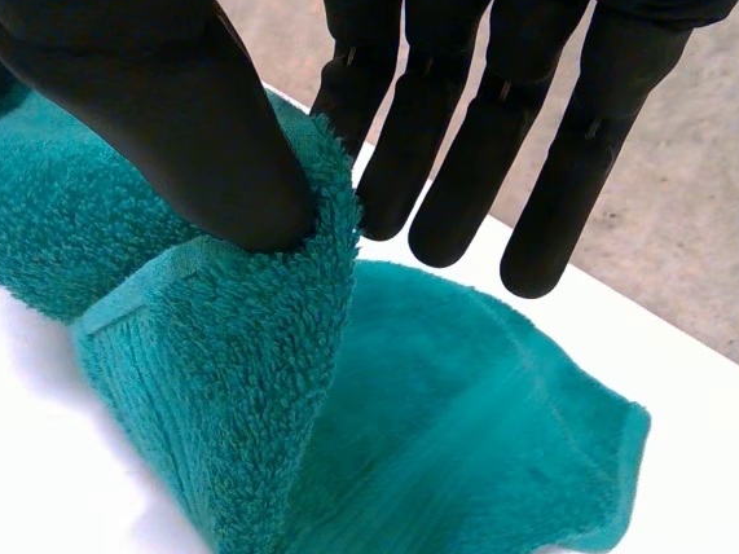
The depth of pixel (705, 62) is 54.1 cm.
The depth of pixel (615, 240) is 62.3 cm.
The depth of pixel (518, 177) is 66.9 cm.
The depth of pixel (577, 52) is 60.0 cm.
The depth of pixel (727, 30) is 52.6 cm.
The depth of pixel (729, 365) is 55.6 cm.
